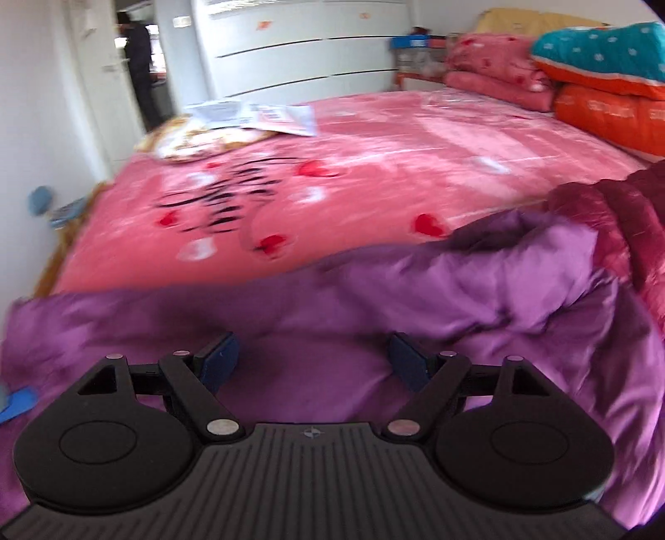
1. If I'm looking through this camera, how far away is the person? Write "missing" for anything that's not in the picture.
About 5.2 ft.
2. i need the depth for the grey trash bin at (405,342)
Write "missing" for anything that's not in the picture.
missing
3. In this image, is the patterned pillow at (187,141) over 1.3 ft away from the camera? (yes/no)
Write "missing" for anything that's not in the picture.
Yes.
4. Is there a white wardrobe in view? (yes/no)
Yes.
